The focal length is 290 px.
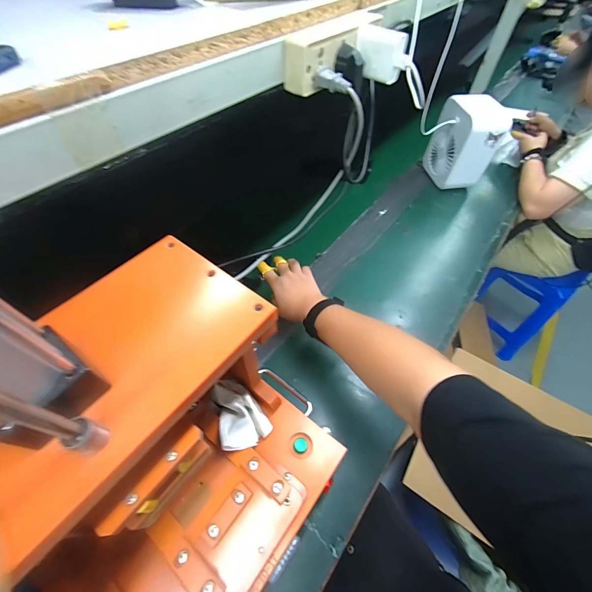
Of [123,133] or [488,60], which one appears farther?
[488,60]

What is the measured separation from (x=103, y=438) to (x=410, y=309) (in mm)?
591

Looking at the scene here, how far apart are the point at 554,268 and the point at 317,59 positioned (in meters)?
1.169

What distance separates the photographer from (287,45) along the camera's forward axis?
0.324 meters

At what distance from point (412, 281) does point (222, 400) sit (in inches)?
20.09

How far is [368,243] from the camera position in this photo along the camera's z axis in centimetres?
74.0

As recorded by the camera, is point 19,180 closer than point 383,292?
Yes

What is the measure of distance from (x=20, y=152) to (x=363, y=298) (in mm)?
575

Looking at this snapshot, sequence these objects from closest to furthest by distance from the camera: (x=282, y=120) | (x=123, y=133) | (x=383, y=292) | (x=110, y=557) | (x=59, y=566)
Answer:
1. (x=123, y=133)
2. (x=59, y=566)
3. (x=110, y=557)
4. (x=383, y=292)
5. (x=282, y=120)

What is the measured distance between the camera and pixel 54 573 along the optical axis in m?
0.271

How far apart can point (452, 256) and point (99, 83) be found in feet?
2.521

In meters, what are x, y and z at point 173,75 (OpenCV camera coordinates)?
(-0.105, -0.189, 0.252)

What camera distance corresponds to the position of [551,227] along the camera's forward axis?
1011mm

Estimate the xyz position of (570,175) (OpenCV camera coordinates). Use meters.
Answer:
(0.752, -0.329, 0.805)

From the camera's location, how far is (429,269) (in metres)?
0.717

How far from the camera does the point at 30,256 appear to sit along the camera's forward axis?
28.42 inches

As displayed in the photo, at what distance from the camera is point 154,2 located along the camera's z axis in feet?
1.175

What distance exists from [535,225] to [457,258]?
0.514 metres

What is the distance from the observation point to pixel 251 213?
105.1 centimetres

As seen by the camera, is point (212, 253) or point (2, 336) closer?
point (2, 336)

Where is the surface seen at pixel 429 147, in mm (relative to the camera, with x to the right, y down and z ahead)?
(432, -483, 954)

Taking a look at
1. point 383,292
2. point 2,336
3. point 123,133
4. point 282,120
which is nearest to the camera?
point 2,336

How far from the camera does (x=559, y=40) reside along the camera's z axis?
5.794ft
